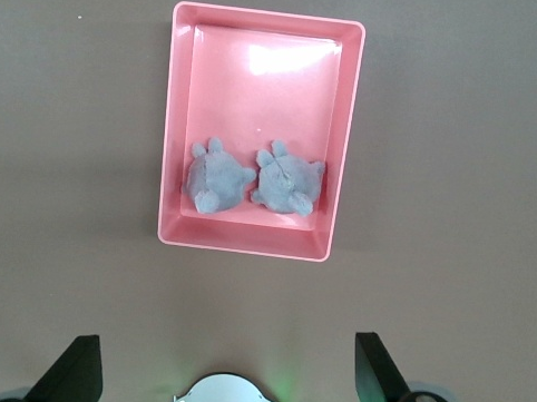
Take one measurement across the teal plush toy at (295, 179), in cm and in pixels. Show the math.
Physical size ≈ 9.2 cm
Edge pixels: (259, 173), (320, 183)
Size in the image = √((320 - 259)² + (183 - 173)²) = 62 px
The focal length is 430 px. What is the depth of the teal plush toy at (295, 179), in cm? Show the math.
Depth = focal length · physical size / size in the image = 430 · 9.2 / 62 = 63.8 cm
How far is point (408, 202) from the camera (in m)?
0.680
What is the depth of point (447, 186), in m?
0.672
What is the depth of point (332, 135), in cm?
64.5
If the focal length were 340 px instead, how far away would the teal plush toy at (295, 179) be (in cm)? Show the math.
Depth = focal length · physical size / size in the image = 340 · 9.2 / 62 = 50.5 cm
